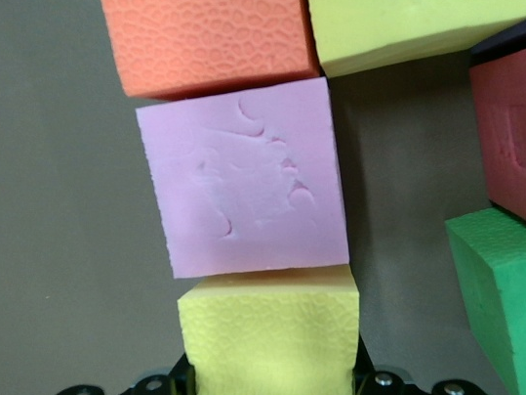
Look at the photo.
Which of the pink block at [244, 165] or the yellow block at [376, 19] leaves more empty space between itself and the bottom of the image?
The yellow block.
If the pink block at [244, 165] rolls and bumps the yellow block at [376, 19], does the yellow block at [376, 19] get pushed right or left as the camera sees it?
Right.
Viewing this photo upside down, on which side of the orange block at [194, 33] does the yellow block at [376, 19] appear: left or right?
Left.
